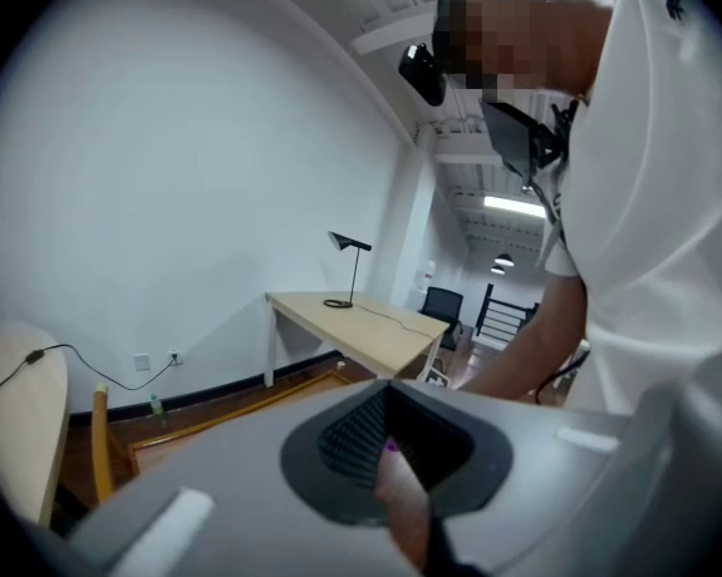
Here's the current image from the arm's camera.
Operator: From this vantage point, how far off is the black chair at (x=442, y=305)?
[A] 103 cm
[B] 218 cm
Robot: B
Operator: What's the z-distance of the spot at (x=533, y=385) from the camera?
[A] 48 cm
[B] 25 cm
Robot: B
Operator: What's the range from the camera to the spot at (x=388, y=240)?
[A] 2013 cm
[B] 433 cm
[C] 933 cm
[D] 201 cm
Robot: D
